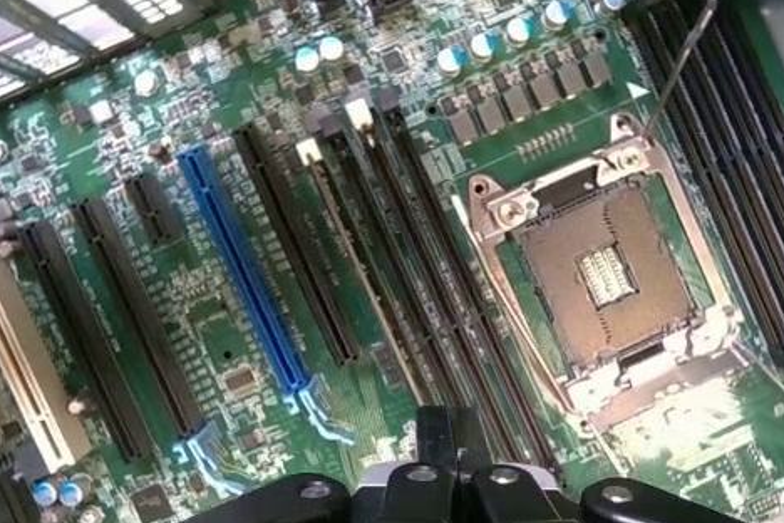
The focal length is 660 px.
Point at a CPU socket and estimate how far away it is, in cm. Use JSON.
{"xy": [600, 275], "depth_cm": 23.7}
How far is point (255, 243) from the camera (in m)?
0.235
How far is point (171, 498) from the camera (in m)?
0.236
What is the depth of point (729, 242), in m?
0.233
